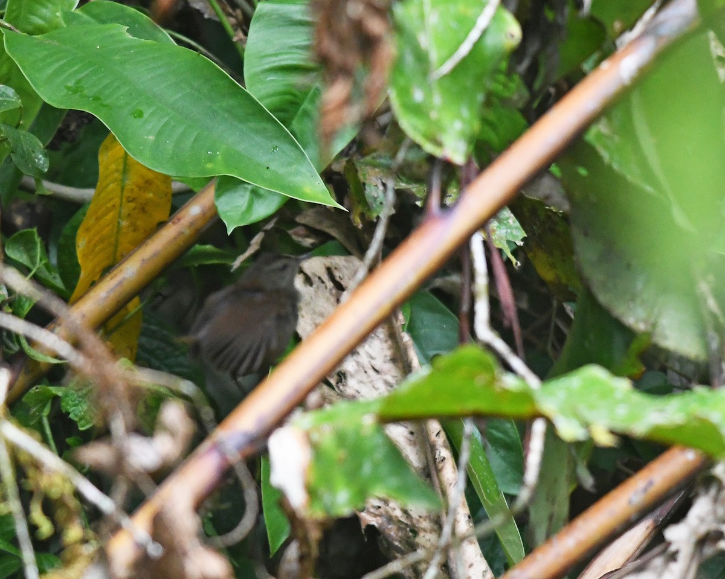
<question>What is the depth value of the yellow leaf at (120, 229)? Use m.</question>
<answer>Estimated at 1.076 m.</answer>
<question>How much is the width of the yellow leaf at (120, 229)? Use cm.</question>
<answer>Best guess: 6.9 cm.</answer>
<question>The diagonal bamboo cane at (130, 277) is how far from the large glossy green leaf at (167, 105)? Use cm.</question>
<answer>Best guess: 18.3 cm.</answer>
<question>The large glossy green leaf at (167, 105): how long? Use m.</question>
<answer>My estimate is 0.299 m.</answer>
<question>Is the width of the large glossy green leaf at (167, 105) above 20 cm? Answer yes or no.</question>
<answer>No</answer>
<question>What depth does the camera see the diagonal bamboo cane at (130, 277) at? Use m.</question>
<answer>Roughly 1.025 m from the viewpoint.</answer>
